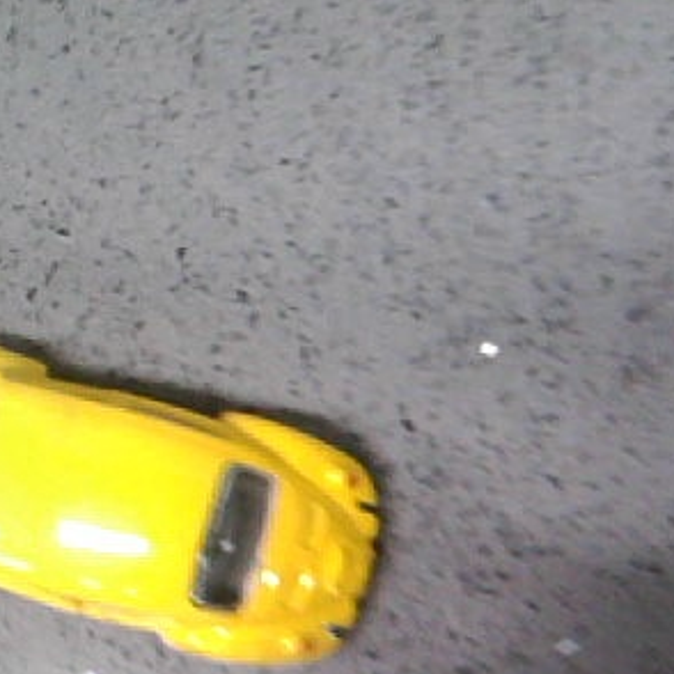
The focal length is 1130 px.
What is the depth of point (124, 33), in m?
0.25
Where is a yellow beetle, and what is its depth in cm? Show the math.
Position in the image: (216, 533)
Opposite edges: (80, 612), (137, 397)
Apparent size = √((137 − 80)² + (612 − 397)²) = 222 px
Real size ≈ 4.2 cm
Distance from the camera = focal length × real size / apparent size = 1130 × 4.2 / 222 = 21.4 cm
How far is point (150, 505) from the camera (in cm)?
20.2
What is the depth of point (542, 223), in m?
0.24
